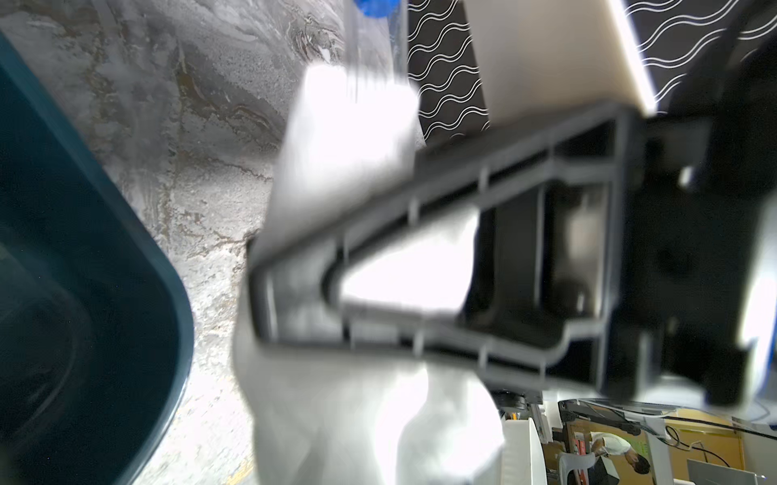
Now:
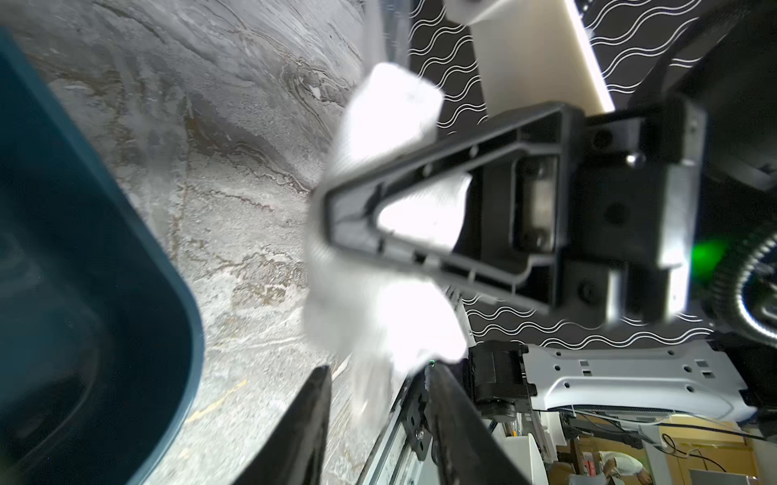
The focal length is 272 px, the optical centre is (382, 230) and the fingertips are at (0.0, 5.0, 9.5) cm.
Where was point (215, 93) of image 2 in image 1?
[212, 46]
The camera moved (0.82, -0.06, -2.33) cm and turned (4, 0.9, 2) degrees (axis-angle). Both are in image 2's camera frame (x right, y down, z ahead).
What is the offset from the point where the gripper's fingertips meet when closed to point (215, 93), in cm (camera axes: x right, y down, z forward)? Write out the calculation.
In image 1: (212, 46)
Lens distortion: small
Corrected for the turn = (212, 46) rotated by (-4, -0.9, -2) degrees = (208, 77)
Shift in y = 77 - 93 = -16 px
Pixels from centre = 77 - 230 = -153 px
Depth = (focal length * move down - pixels from centre * move ahead) / shift = (272 * (-0.06) - (-153) * (-2.33)) / (-16) = (-16.32 - 356.49) / (-16) = -372.81 / (-16) = 23.3 cm
Right of the camera ~ -14.3 cm
Down from the camera ~ -10.9 cm
Offset = (right, down, depth) - fingertips = (-14.3, -10.9, 23.3) - (0.0, 5.0, 9.5) = (-14.3, -15.9, 13.8) cm
Between the fingers? no
